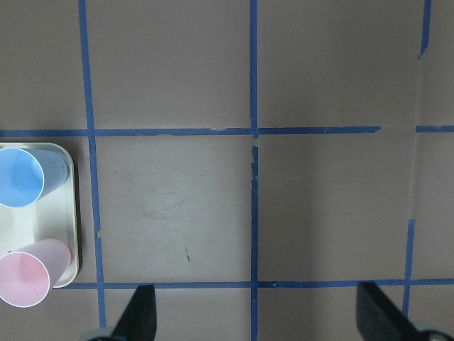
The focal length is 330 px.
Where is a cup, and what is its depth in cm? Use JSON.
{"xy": [32, 269], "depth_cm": 48.1}
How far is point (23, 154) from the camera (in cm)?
45.0
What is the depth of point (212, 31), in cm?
46.4
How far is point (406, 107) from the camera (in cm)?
47.9
